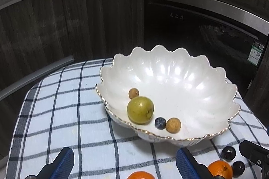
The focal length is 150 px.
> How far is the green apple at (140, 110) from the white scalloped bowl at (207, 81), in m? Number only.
0.199
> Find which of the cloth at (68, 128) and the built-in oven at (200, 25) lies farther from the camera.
built-in oven
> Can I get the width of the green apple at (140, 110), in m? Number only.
0.048
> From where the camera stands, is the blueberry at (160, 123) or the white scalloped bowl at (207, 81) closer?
blueberry
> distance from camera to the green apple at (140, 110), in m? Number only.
0.249
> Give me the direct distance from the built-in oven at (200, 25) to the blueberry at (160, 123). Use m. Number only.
0.482
